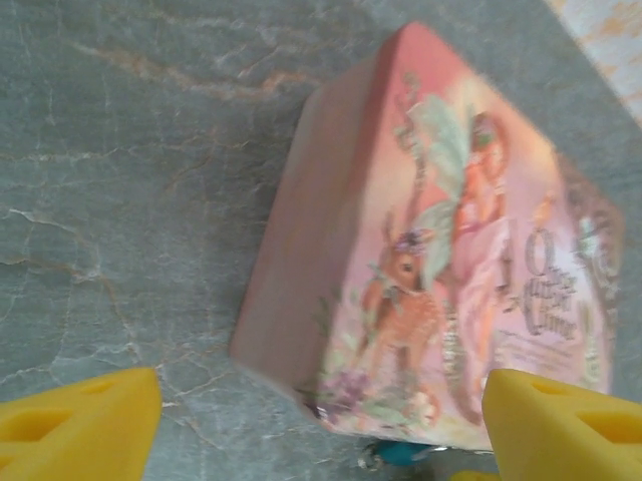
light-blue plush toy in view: No
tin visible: Yes
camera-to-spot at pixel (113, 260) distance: 18.0 cm
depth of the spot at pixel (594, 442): 6.0 cm
